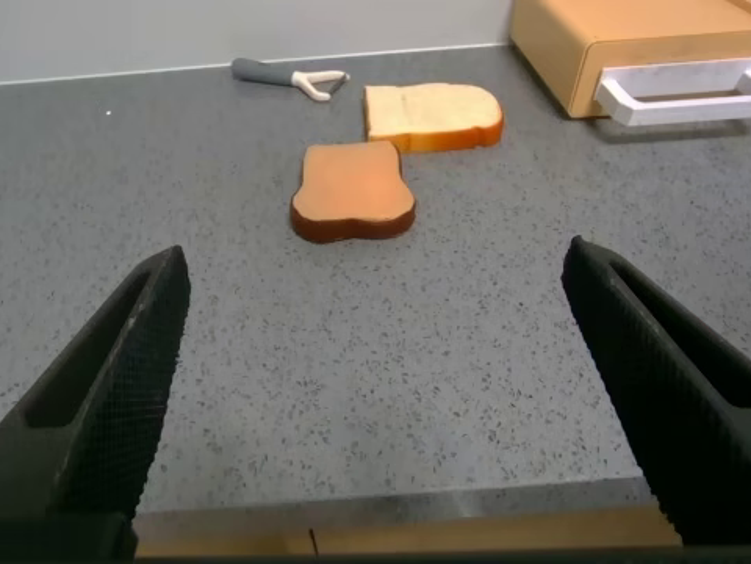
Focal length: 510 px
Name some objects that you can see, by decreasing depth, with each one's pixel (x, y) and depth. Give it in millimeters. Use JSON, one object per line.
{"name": "gray handled peeler", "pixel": [246, 69], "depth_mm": 609}
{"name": "white bread slice", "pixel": [429, 116], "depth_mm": 486}
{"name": "brown bread slice", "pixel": [344, 191], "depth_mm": 403}

